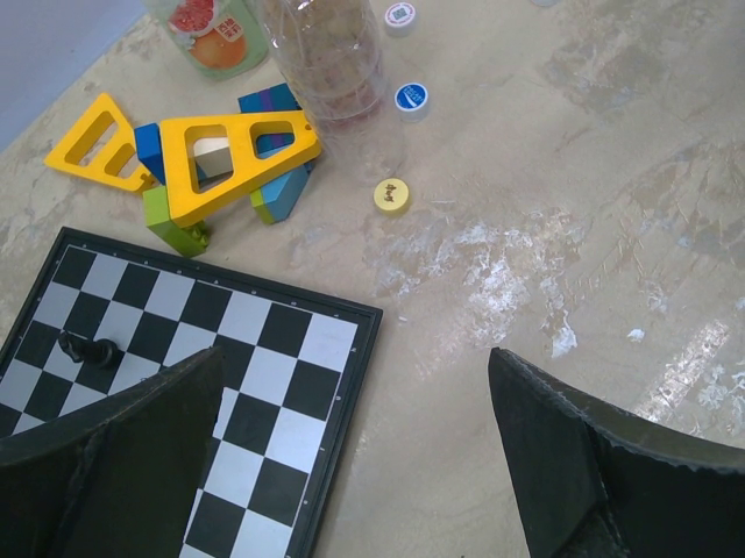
Q: Determine which is closer to the fingertips between the white cap at pixel <399, 18> and the checkerboard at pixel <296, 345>.
A: the checkerboard
Q: How far is the yellow cap at pixel <391, 197> beyond where the jaws currently end, along the gripper axis (mm)?
A: 213mm
Q: side-to-side offset of the yellow cap at pixel <391, 197> from fingertips
Answer in mm.
A: right 19mm
Q: In this wrist-cam shot, is the bottle at pixel <324, 41> on the left or the right side of the fingers?
A: left
Q: Distance the end effector must still advance to come level with the bottle at pixel <324, 41> (mm)?
A: 171mm
